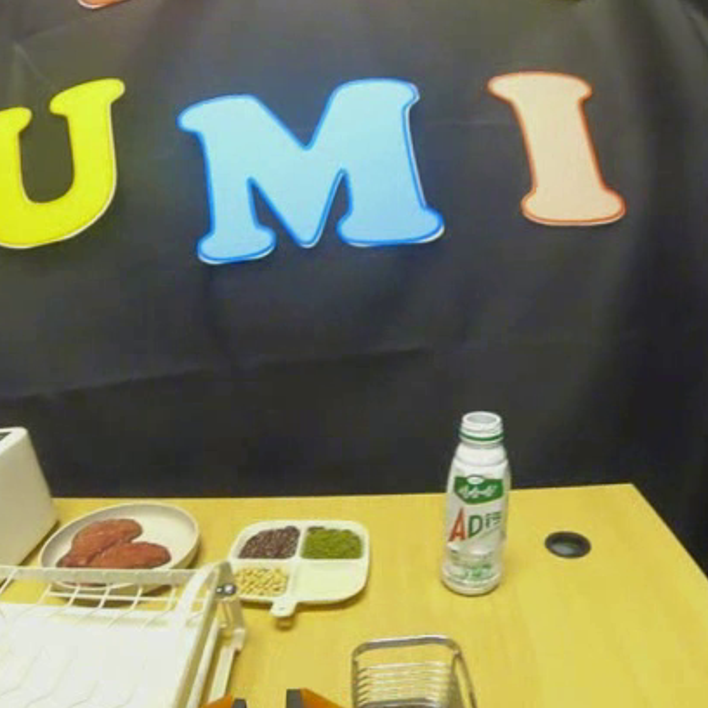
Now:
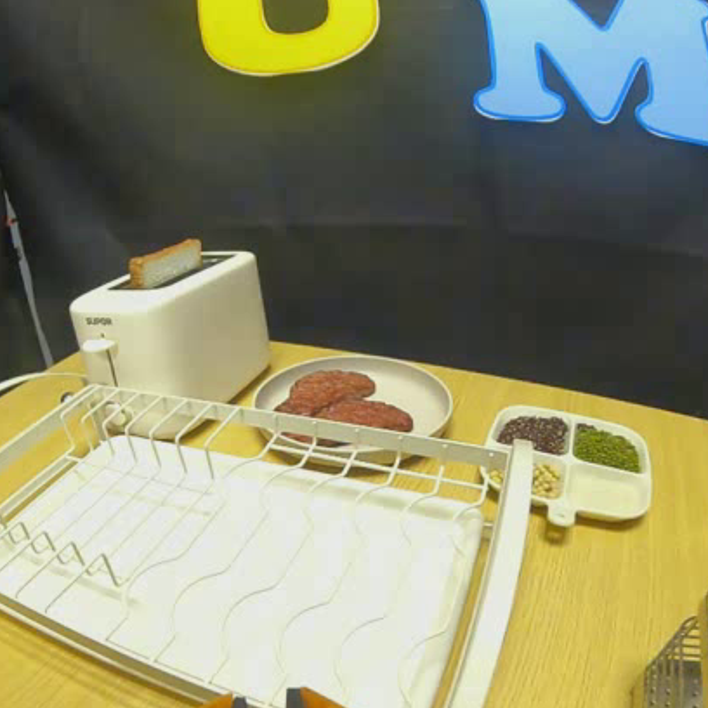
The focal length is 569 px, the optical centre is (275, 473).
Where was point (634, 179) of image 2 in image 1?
[342, 291]
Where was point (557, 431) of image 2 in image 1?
[291, 537]
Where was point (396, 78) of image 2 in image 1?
[135, 234]
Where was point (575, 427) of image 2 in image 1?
[306, 531]
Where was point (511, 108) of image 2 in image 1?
[228, 250]
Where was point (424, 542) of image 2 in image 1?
[161, 647]
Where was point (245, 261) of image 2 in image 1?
[19, 436]
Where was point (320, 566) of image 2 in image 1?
[91, 676]
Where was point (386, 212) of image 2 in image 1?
[131, 368]
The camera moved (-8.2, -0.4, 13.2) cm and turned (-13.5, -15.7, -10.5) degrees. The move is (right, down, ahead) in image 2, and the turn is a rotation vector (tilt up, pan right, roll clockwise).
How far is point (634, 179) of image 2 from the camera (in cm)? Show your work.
In image 1: (342, 291)
Lens distortion: too large to triangulate
Estimated depth ≈ 48.2 cm
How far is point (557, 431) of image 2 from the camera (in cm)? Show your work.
In image 1: (291, 537)
Lens distortion: too large to triangulate
Estimated depth ≈ 50.0 cm
